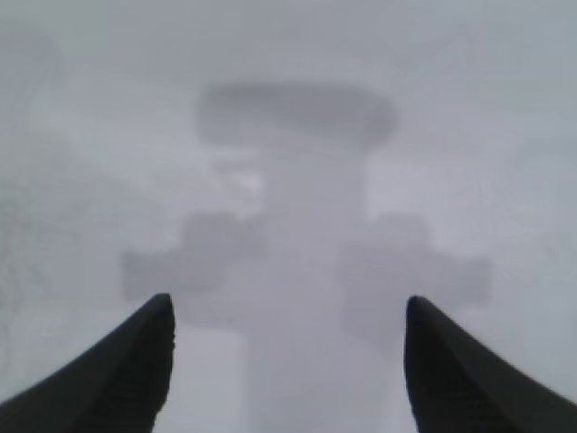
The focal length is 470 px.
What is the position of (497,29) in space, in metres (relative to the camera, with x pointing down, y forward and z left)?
(-0.085, 0.214, -0.095)

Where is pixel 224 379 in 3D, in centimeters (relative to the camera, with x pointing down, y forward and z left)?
(7.8, 22.9, 3.1)

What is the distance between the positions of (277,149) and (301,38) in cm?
5.2

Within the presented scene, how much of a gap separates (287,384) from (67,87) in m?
0.17

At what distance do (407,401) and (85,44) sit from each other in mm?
225

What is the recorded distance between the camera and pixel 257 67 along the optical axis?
21.8 cm

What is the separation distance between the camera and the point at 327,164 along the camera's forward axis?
220mm

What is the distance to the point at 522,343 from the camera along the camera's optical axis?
0.737ft

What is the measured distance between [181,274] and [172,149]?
5.9 cm

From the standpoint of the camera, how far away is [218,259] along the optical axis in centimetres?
22.5

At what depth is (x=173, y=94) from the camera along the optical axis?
0.720 ft

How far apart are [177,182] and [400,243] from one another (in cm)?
10.9

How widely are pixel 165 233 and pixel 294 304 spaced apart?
70 mm

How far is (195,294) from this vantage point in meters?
0.23

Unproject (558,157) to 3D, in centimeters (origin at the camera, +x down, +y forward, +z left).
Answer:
(-2.7, 21.8, -12.4)

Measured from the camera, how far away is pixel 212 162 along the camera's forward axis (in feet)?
0.73

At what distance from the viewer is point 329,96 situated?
0.715 ft

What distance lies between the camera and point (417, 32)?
0.705 ft
